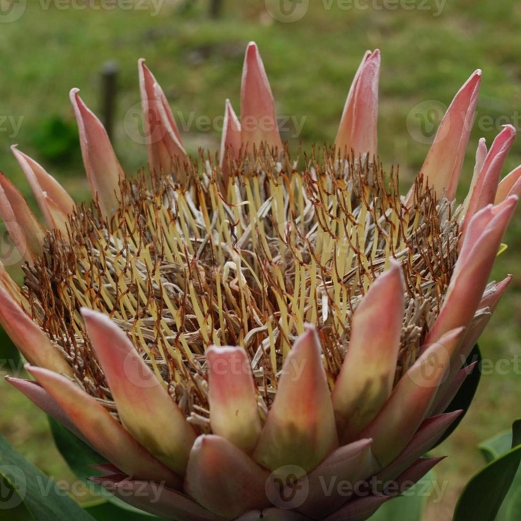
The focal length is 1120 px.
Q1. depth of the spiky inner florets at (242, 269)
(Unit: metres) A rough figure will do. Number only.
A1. 0.29

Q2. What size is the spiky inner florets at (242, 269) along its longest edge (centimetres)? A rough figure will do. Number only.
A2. 11

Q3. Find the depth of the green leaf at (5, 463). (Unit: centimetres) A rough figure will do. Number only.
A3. 27

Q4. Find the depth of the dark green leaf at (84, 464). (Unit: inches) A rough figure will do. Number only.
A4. 12

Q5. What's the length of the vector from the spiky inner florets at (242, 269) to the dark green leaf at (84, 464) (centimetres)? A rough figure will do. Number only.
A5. 7

